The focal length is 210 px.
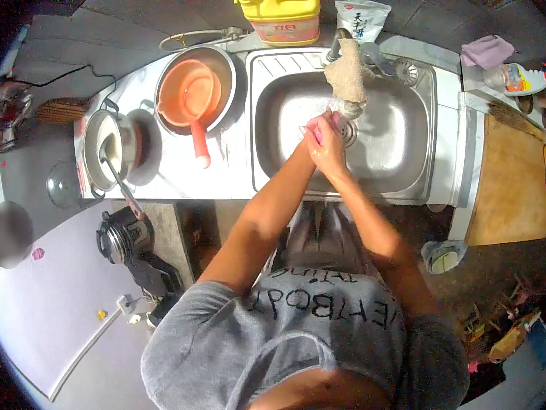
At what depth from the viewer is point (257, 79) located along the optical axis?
1.577 ft

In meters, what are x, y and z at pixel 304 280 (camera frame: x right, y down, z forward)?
(0.039, 0.096, 0.252)

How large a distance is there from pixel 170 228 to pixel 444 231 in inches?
48.22

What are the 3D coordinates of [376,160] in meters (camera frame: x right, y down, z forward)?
(0.335, -0.148, 0.619)

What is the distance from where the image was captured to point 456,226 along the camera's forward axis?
1.596 ft

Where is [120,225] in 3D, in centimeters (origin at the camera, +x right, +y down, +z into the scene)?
(-78.2, 10.0, 86.1)

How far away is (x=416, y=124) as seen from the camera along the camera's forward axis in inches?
20.64

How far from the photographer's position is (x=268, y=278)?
25.6cm

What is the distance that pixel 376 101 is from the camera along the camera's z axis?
0.547 metres

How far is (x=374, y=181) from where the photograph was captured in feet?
2.089

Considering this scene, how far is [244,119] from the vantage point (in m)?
0.525

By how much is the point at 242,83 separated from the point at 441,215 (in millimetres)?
703

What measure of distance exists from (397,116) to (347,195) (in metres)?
0.401

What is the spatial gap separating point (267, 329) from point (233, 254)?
0.125 metres

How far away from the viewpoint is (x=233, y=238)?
1.044 feet

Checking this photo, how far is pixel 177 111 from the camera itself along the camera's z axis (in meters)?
0.534
